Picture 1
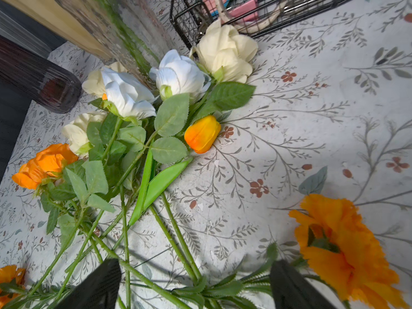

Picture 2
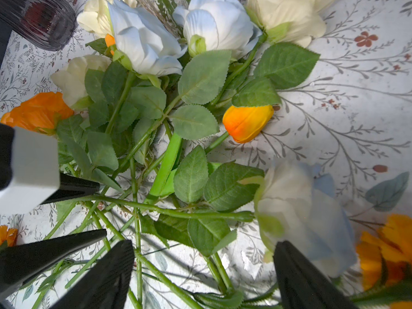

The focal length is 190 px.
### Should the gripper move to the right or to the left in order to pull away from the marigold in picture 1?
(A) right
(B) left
B

